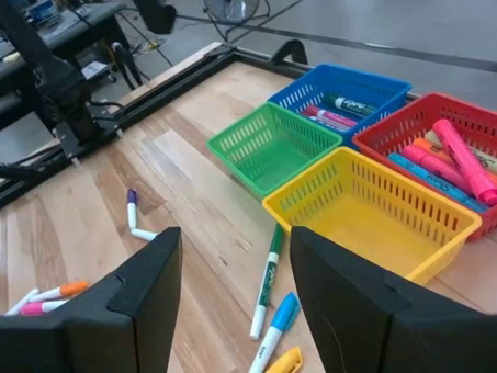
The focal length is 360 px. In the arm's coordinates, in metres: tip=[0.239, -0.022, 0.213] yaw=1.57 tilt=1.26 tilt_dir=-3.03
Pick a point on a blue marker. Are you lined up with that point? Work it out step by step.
Blue marker: pixel (411, 166)
Spot straight below the gripper: below the picture
Gap right in the picture ≈ 0.152 m
Gap up in the picture ≈ 0.227 m
Picture right, in the arm's axes = (cos(yaw), sin(yaw)) = (cos(1.57), sin(1.57)) = (0.001, 1.000)
Picture up, in the arm's axes = (-sin(yaw), cos(yaw)) = (-1.000, 0.001)
Move = gap right · picture right + gap up · picture up = 0.152 · (0.001, 1.000) + 0.227 · (-1.000, 0.001) = (-0.227, 0.152) m
New position = tip + move = (0.239, -0.022) + (-0.227, 0.152) = (0.012, 0.130) m
Distance to move = √((-0.227)² + 0.152²) = 0.273 m
Lined up (within 0.02 m)? 0.273 ≥ 0.02, so no
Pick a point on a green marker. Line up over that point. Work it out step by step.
Green marker: pixel (272, 259)
Spot straight below the gripper: below the picture
Gap right in the picture ≈ -0.013 m
Gap up in the picture ≈ 0.159 m
Picture right, in the arm's axes = (cos(yaw), sin(yaw)) = (cos(1.57), sin(1.57)) = (0.001, 1.000)
Picture up, in the arm's axes = (-sin(yaw), cos(yaw)) = (-1.000, 0.001)
Move = gap right · picture right + gap up · picture up = -0.013 · (0.001, 1.000) + 0.159 · (-1.000, 0.001) = (-0.159, -0.013) m
New position = tip + move = (0.239, -0.022) + (-0.159, -0.013) = (0.080, -0.035) m
Distance to move = √((-0.159)² + (-0.013)²) = 0.160 m
Lined up before moving (within 0.02 m)? 0.160 ≥ 0.02, so no
